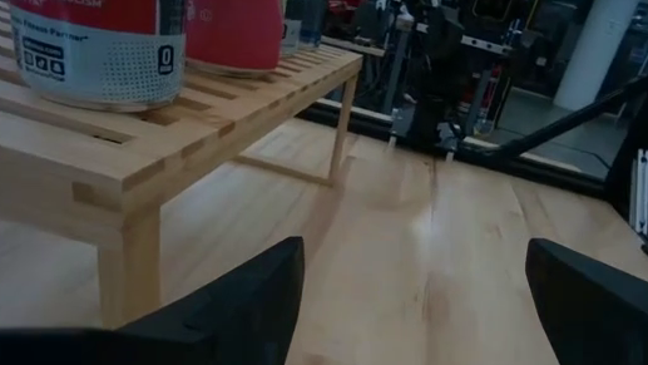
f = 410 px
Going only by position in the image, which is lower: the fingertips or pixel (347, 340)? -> Pixel (347, 340).
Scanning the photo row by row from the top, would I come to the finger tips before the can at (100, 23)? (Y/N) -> N.
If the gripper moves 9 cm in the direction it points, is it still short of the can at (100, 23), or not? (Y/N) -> N.
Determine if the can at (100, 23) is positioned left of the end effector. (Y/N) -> Y.
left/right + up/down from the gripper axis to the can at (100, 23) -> Left by 10.9 cm, up by 6.2 cm.
